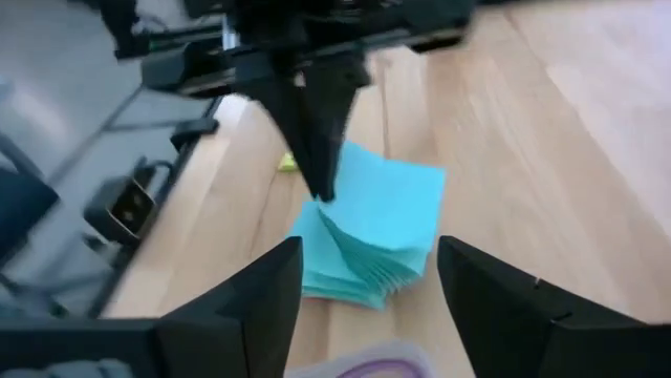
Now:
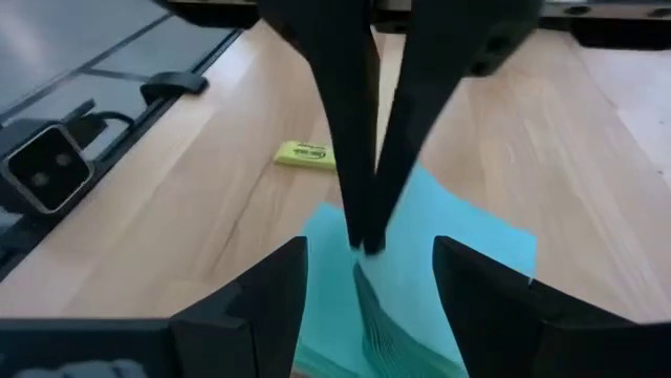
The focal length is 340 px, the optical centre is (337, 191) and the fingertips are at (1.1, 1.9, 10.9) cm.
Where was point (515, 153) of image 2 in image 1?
[461, 125]
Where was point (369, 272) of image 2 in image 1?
[328, 212]
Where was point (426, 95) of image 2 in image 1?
[326, 114]
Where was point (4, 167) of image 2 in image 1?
[109, 211]
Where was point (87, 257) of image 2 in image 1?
[166, 263]
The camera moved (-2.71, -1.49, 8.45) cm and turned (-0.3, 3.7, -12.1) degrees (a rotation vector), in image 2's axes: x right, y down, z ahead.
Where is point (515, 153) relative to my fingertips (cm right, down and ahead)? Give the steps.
Match in image 1: (461, 125)
Lens distortion: small
Without the rotation = (461, 125) rotated by (0.3, -3.7, 12.1) degrees = (448, 149)
Parallax in x = 448 - 515 = -67 px
Pixels from centre = 448 - 337 = 111 px
Depth = (focal length * move right - pixels from centre * move ahead) / parallax = (340 * (-2.71) - 111 * 8.45) / (-67) = (-921.4 - 937.95) / (-67) = -1859.35 / (-67) = 27.8 cm
Right of the camera = (x - centre x) * depth / focal length = (515 - 337) * 27.8 / 340 = 14.6 cm
Down from the camera = (y - centre y) * depth / focal length = (153 - 191) * 27.8 / 340 = -3.1 cm
From the fingertips = (right, down, depth) - fingertips = (14.6, -3.1, 27.8) - (1.1, 1.9, 10.9) = (13.5, -5.0, 16.9) cm
Between the fingers? no
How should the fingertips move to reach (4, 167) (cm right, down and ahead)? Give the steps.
Match in image 1: (109, 211)
Lens distortion: small
Without the rotation = (109, 211) rotated by (0.3, -3.7, 12.1) degrees = (77, 157)
Parallax in x = 77 - 4 = 73 px
Pixels from centre = 77 - 337 = -260 px
Depth = (focal length * move right - pixels from centre * move ahead) / parallax = (340 * (-2.71) - (-260) * 8.45) / 73 = (-921.4 - (-2197)) / 73 = 1275.6 / 73 = 17.5 cm
Right of the camera ≈ -17.3 cm
Down from the camera ≈ -1.3 cm
From the fingertips = (right, down, depth) - fingertips = (-17.3, -1.3, 17.5) - (1.1, 1.9, 10.9) = (-18.4, -3.2, 6.6) cm
Between the fingers? no
